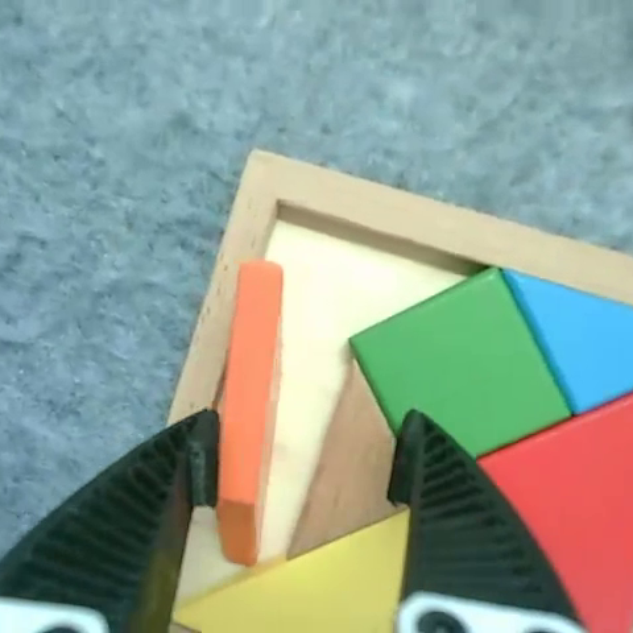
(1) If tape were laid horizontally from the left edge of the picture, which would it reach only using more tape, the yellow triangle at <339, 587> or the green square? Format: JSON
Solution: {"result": "the green square"}
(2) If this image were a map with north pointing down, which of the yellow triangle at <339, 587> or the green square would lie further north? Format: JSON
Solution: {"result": "the yellow triangle"}
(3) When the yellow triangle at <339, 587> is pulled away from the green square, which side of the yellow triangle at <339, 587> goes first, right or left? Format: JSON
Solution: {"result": "left"}
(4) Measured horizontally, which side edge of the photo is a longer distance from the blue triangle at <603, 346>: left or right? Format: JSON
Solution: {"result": "left"}
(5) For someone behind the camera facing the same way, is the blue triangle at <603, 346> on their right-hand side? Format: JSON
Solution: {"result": "yes"}
